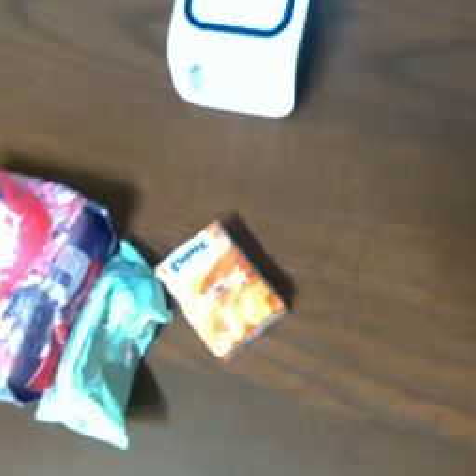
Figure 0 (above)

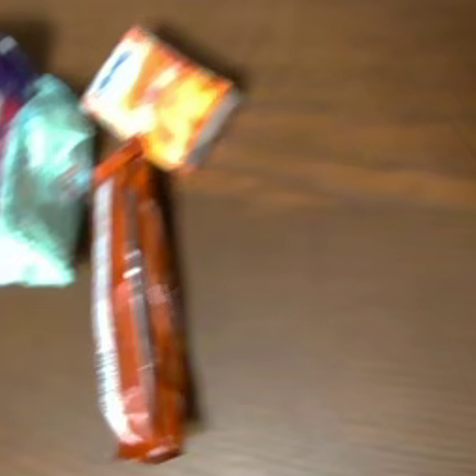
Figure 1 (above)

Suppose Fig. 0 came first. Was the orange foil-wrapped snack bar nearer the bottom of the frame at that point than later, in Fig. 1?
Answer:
Yes
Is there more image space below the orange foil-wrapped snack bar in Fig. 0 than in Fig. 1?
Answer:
No
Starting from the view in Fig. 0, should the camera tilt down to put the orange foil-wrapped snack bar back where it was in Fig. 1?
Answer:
Yes
